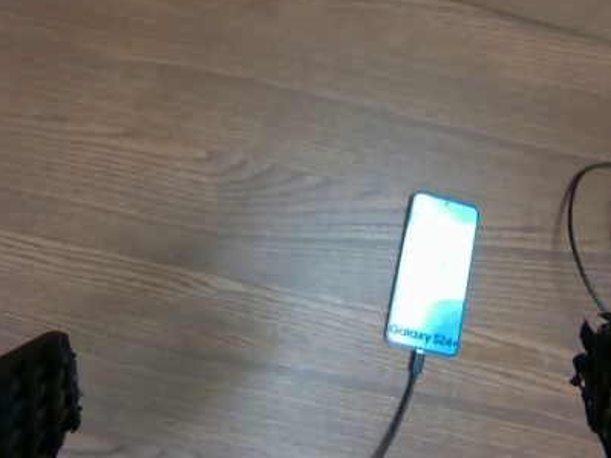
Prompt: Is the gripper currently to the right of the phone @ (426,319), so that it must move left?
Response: no

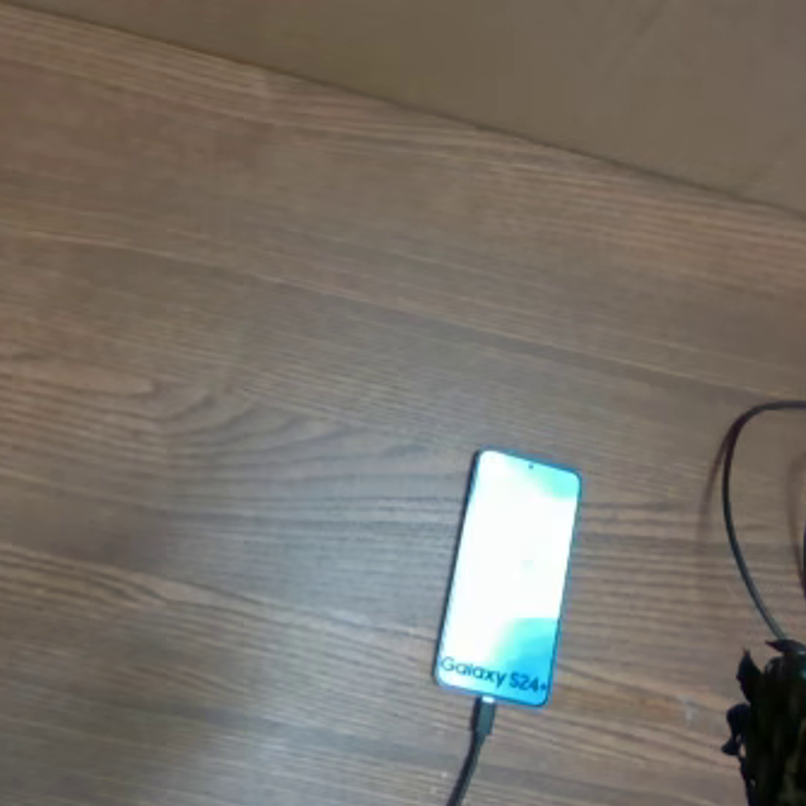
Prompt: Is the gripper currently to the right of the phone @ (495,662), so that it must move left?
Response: no

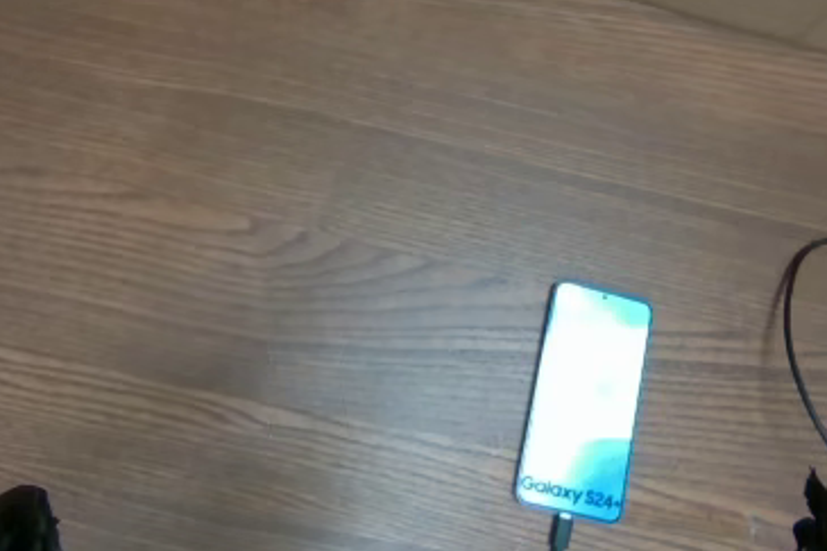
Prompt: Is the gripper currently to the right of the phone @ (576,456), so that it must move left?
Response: no

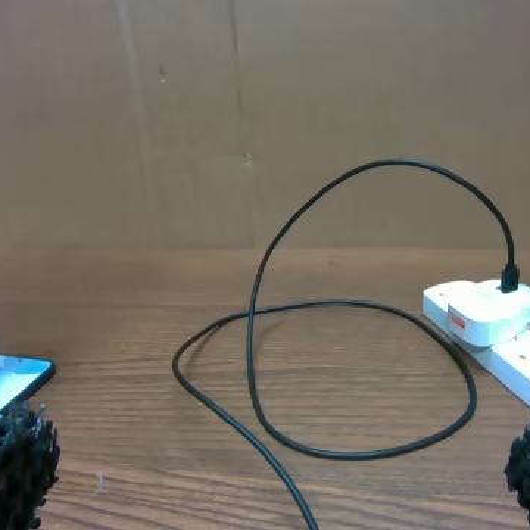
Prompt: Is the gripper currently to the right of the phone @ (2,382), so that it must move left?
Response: yes

